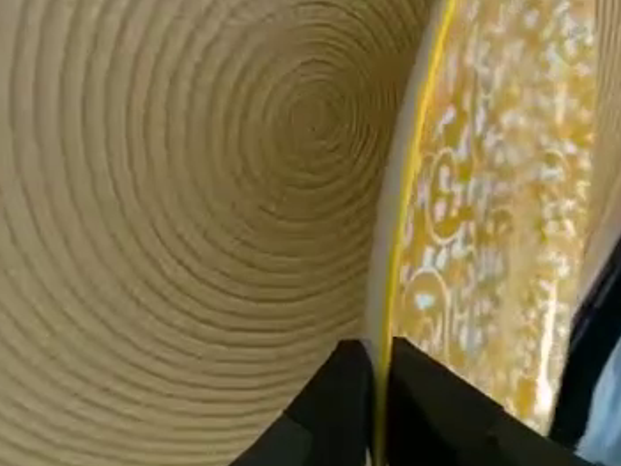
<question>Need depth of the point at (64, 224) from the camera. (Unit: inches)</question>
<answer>5.9</answer>
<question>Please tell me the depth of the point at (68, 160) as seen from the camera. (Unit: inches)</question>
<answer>5.7</answer>
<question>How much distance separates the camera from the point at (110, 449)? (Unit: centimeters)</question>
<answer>17.7</answer>
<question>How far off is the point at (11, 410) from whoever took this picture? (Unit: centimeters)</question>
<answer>15.6</answer>
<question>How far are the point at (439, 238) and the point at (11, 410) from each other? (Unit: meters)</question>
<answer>0.127</answer>
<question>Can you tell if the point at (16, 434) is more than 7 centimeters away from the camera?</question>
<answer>yes</answer>
